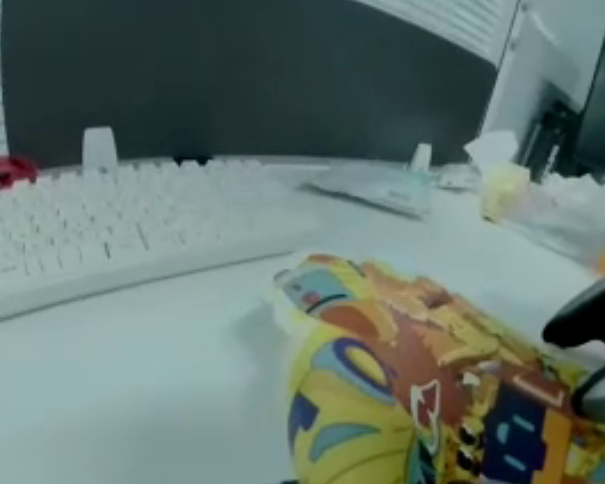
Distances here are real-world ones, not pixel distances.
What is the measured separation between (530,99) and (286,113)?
2.467 ft

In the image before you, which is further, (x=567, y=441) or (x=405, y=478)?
(x=567, y=441)

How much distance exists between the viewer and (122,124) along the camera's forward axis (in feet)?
1.36

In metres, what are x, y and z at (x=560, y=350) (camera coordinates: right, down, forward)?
(0.189, 0.074, 0.199)

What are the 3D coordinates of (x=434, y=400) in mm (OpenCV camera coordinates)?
(57, 69, 131)

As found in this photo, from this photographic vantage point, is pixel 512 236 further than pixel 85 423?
Yes

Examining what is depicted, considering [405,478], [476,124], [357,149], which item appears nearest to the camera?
[405,478]

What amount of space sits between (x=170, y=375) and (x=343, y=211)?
28.3cm

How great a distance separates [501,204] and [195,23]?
0.49m

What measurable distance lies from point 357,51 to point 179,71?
0.26m

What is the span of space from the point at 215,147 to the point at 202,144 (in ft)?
0.06

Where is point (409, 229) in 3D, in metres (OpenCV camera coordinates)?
(0.120, -0.017, 0.381)

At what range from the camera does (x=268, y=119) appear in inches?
19.87

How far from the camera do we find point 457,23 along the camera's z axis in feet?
2.00

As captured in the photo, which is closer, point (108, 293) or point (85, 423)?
point (85, 423)

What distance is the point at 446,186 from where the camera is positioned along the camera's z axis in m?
0.60

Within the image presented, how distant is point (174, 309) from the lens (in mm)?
211

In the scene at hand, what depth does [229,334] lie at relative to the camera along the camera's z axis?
0.19 m

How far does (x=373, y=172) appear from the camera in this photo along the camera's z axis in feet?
1.73

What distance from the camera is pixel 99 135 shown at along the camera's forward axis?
1.321 ft

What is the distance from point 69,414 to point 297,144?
47.9 cm

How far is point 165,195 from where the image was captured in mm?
282

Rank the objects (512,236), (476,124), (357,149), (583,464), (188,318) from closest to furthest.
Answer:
(583,464)
(188,318)
(512,236)
(357,149)
(476,124)
